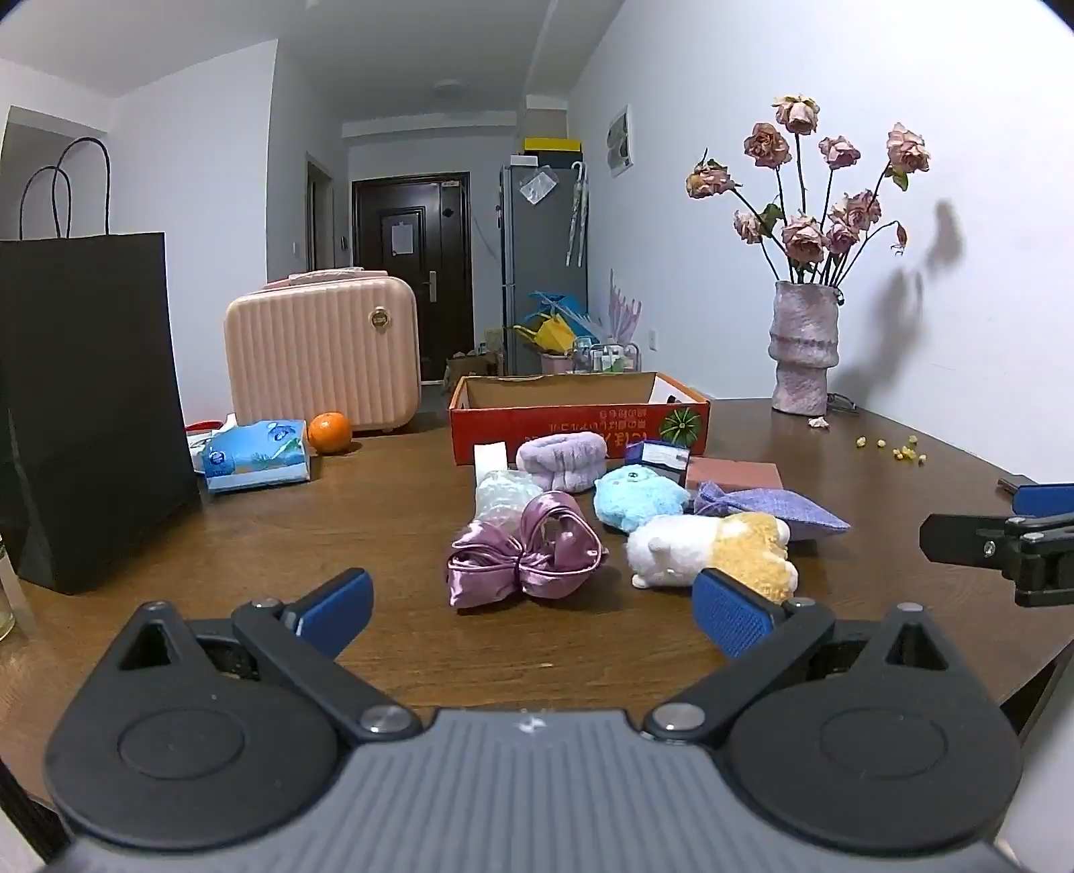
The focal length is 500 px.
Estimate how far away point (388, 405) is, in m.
0.725
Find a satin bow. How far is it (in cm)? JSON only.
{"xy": [542, 562], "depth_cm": 33.3}
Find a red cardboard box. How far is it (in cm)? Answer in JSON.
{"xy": [624, 407], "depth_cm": 60.0}
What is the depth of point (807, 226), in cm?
59.9
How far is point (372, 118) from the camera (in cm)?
379.3
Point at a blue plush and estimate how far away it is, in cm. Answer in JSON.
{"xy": [631, 495], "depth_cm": 43.7}
